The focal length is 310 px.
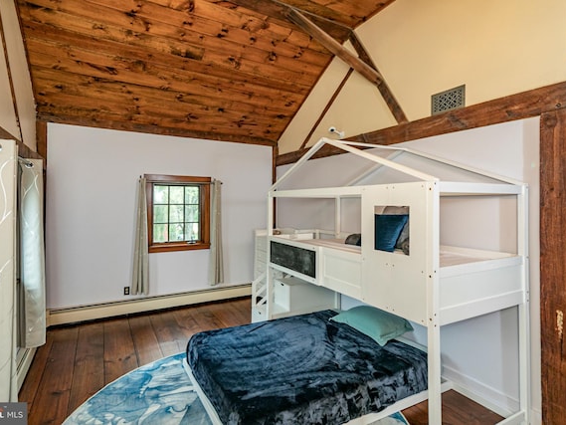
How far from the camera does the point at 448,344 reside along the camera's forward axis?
270cm

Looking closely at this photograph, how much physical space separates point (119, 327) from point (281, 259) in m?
2.35

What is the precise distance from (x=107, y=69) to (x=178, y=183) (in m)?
1.74

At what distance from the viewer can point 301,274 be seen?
110 inches

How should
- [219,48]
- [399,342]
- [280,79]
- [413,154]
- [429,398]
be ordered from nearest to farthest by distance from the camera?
1. [429,398]
2. [399,342]
3. [413,154]
4. [219,48]
5. [280,79]

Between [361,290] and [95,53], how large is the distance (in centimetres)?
347

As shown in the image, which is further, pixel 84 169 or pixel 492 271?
pixel 84 169

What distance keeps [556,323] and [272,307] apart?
7.53 feet

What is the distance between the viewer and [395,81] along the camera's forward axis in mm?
3126

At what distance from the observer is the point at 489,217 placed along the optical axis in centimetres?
240

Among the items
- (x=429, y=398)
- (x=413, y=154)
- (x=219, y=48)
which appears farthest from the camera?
(x=219, y=48)

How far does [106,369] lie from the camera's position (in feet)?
9.36

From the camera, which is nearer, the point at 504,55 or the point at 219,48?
the point at 504,55

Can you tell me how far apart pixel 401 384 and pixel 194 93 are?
3.80 m

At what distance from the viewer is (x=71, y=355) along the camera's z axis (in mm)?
3103

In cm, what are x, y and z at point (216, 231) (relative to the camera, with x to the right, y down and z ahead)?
(-103, 29, 479)

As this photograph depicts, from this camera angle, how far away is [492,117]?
2346 millimetres

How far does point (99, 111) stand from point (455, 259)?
168 inches

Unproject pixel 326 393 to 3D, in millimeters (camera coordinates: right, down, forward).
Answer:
(254, 1057, 1828)

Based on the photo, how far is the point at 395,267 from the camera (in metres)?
1.94

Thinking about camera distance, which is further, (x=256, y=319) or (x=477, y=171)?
(x=256, y=319)

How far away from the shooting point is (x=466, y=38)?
8.28ft

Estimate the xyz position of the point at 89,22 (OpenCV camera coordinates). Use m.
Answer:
(-1.83, -1.79, 2.91)
